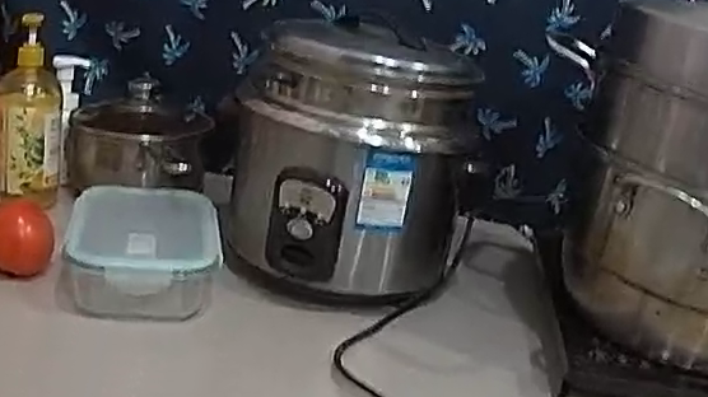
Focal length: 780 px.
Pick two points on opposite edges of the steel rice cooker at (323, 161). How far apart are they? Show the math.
True size: about 24.5 cm
Endpoints: (234, 151), (472, 180)
Size in pixels = sqrt((472 - 234)^2 + (180 - 151)^2) = 240 px
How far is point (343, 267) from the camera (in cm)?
76.1
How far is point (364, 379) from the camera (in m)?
0.682
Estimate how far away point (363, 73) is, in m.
0.704
